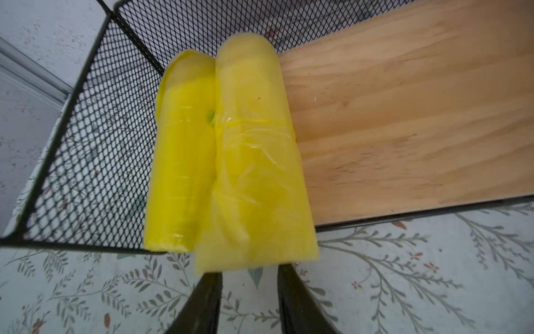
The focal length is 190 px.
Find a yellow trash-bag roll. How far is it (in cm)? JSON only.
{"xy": [182, 175], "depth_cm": 11.3}
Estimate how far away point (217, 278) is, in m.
0.085
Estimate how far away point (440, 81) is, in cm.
12.0
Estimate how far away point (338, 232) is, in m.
0.122
